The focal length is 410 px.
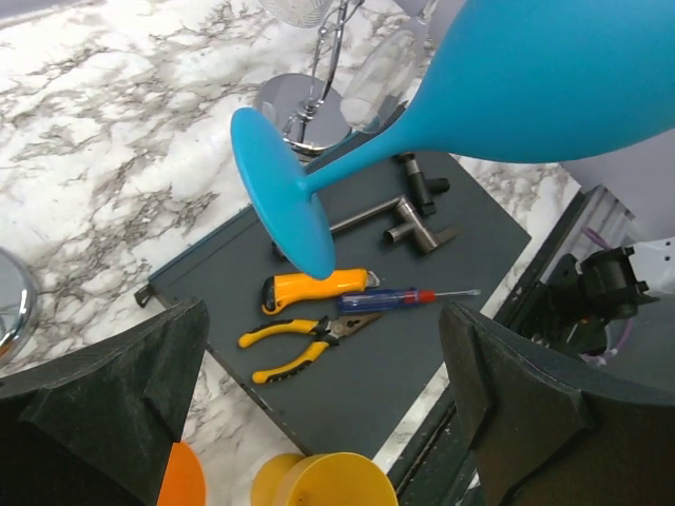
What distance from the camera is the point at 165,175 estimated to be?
50.5 centimetres

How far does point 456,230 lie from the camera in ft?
1.827

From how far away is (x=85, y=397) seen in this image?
81 mm

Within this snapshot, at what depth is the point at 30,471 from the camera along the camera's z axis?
0.067 m

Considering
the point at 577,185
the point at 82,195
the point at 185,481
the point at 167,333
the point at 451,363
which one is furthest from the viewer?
the point at 577,185

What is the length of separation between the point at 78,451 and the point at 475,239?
0.557 meters

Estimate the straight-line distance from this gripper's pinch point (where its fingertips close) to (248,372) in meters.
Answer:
0.289

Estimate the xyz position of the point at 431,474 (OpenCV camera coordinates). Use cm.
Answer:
(10.6, 25.3, 47.9)

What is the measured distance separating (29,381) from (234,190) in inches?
18.66

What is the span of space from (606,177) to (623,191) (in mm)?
40

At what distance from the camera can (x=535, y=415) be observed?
0.080 meters

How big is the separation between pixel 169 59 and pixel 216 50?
0.239 feet

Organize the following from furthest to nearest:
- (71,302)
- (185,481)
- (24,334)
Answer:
(71,302) > (24,334) > (185,481)

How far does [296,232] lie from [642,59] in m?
0.115

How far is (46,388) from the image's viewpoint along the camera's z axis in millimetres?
71

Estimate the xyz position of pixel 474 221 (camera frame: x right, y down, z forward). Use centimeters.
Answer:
(19.0, -5.2, 59.0)

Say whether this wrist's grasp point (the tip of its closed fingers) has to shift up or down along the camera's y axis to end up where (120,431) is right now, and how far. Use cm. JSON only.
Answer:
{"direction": "down", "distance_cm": 2.1}

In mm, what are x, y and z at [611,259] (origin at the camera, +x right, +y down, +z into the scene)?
(347, 2, 526)

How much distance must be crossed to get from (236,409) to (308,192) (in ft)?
1.116

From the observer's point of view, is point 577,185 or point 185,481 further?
point 577,185

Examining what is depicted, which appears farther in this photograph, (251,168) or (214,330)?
(214,330)

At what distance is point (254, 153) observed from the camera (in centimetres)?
15.0

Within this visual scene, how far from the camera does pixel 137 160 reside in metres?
0.499

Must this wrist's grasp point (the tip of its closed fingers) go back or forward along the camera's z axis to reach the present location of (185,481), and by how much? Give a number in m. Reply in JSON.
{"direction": "forward", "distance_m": 0.121}

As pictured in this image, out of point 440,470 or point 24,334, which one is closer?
point 24,334

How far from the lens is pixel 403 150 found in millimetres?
157

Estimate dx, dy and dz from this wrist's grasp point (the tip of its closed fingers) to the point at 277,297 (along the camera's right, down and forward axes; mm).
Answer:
(-58, 22, 277)
